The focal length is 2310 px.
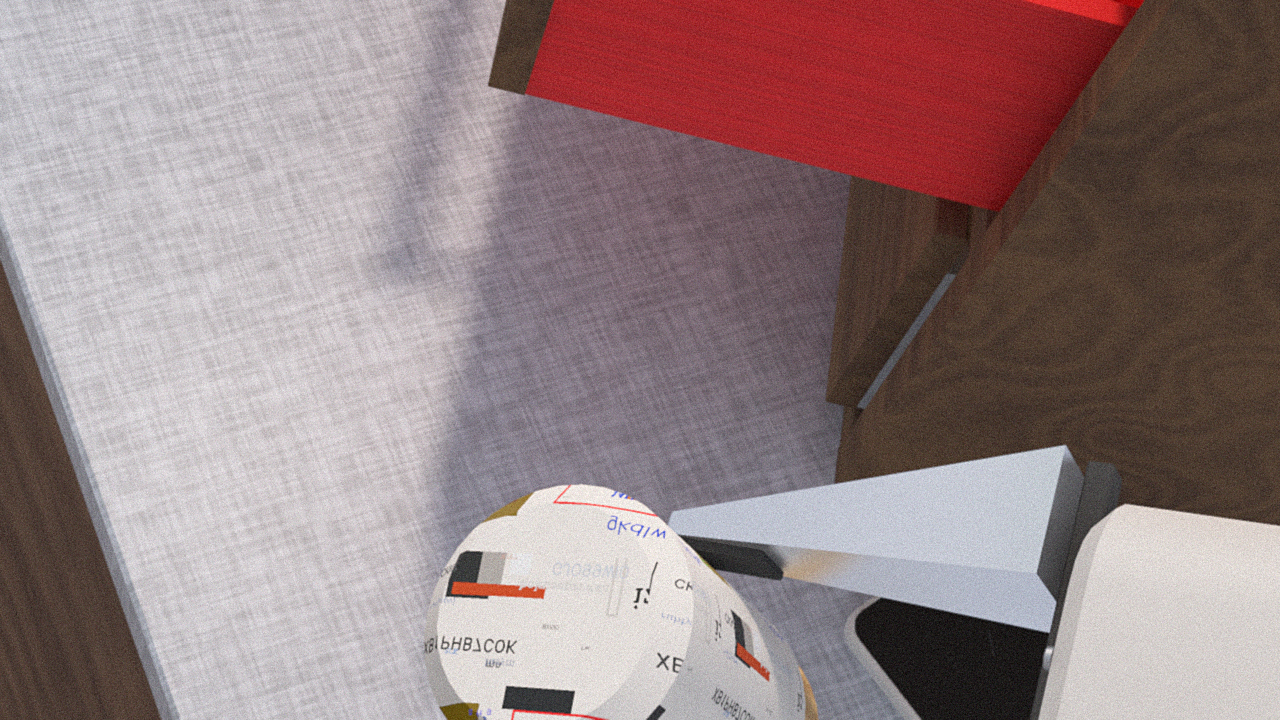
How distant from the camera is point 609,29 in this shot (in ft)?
2.29

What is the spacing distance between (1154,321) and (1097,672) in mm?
315

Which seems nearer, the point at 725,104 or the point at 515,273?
the point at 725,104

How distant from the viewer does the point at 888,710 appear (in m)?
0.84

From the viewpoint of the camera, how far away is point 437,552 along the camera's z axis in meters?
0.83

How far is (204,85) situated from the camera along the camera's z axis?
0.90 metres

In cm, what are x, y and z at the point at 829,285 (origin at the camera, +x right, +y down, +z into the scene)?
(7.5, -3.0, 92.0)

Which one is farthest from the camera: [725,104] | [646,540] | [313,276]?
[313,276]

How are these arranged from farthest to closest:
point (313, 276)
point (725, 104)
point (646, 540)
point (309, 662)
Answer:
point (313, 276)
point (309, 662)
point (725, 104)
point (646, 540)

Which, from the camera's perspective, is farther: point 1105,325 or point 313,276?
point 313,276

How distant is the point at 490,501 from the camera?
844mm

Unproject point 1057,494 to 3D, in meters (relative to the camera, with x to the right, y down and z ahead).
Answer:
(0.085, 0.027, 0.473)

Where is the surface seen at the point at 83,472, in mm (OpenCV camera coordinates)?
(-198, 40, 824)

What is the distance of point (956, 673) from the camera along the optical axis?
844mm

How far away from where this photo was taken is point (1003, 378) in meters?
0.79

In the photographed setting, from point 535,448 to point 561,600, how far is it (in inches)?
15.24

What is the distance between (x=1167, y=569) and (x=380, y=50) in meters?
0.54

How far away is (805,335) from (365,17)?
218 mm

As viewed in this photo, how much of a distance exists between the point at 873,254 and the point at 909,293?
0.174 feet

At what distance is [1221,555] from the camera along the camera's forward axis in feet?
1.49

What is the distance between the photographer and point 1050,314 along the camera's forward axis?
753mm

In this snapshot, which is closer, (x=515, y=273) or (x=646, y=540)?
(x=646, y=540)

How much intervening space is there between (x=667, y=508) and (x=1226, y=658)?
0.43 meters
